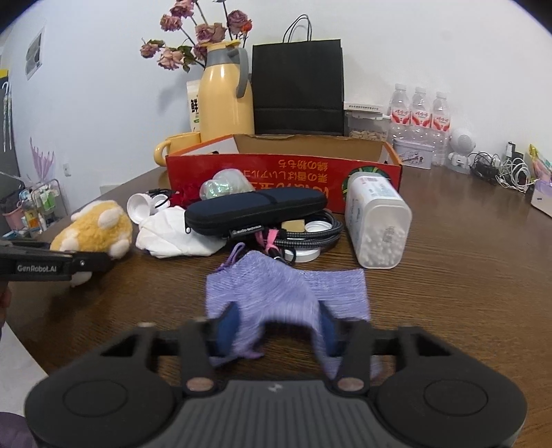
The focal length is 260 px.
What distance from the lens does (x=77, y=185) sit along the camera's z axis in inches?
48.04

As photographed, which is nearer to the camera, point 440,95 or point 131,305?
point 131,305

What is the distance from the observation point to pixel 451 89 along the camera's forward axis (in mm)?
522

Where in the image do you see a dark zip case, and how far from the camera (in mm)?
[255, 210], 222 mm

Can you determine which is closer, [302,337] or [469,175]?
[302,337]

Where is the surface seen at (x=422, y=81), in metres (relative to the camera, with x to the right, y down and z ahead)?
(0.429, -0.494, 0.545)

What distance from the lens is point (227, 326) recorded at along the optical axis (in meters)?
0.102

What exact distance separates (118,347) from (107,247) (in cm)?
18.8

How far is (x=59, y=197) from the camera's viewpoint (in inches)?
50.66

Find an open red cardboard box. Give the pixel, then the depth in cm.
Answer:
(283,172), 30.5 cm

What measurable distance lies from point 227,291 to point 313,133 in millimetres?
591

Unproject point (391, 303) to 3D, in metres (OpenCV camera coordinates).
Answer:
(0.087, 0.041, 0.179)

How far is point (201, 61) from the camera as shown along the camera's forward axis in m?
0.605

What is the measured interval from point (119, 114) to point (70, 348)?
1172 mm

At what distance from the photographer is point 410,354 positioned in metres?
0.067

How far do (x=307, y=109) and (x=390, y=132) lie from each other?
0.230 meters

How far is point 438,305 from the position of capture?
6.76 inches

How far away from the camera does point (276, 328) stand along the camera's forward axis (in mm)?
154

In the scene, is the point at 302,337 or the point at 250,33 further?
the point at 250,33

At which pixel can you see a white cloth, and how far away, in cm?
(172, 237), 24.7 cm

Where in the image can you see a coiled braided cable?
(310, 231)

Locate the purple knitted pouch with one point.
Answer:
(283, 293)
